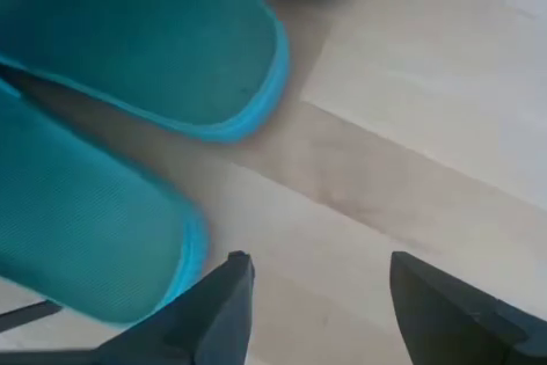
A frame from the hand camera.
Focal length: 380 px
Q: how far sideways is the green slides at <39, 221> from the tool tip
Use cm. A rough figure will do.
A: left 15 centimeters
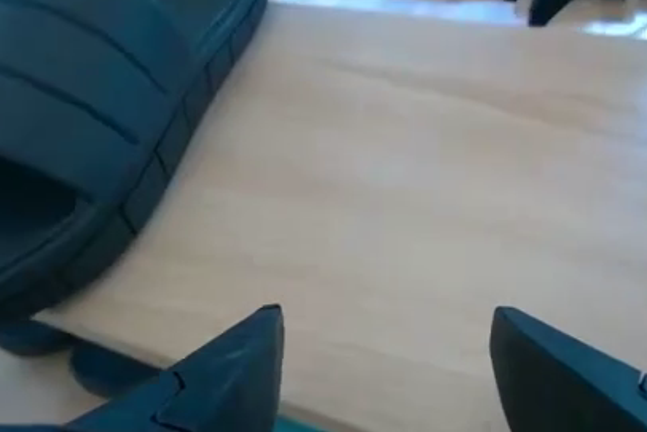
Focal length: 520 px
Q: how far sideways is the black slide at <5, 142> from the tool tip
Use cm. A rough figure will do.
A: left 10 centimeters
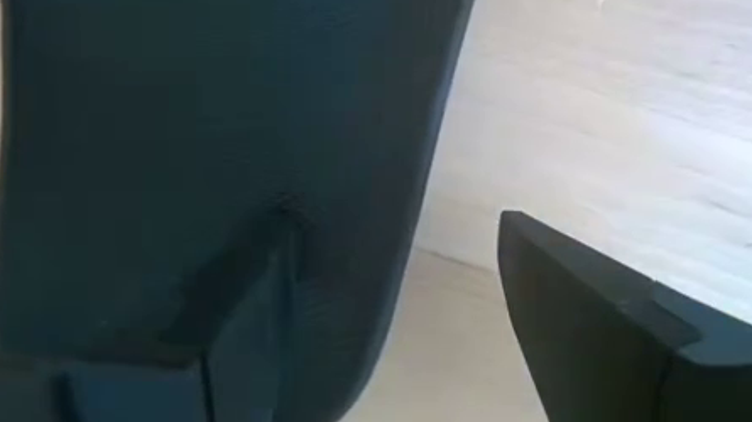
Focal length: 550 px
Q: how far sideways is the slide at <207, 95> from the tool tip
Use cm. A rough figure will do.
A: left 4 centimeters
